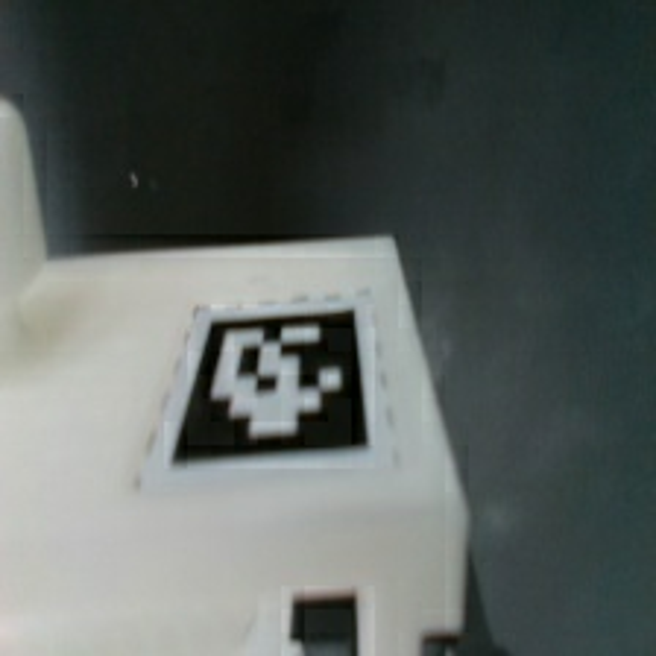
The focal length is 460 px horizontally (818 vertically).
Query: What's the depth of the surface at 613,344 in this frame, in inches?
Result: Depth: 5.5 in.
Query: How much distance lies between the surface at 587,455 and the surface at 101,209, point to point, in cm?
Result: Around 15.1 cm, point to point.
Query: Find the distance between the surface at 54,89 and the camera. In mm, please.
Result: 118 mm or so.
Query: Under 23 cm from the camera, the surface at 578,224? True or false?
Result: True.
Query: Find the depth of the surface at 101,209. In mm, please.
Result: Looks like 125 mm.
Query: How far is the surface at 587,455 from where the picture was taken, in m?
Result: That's 0.148 m.
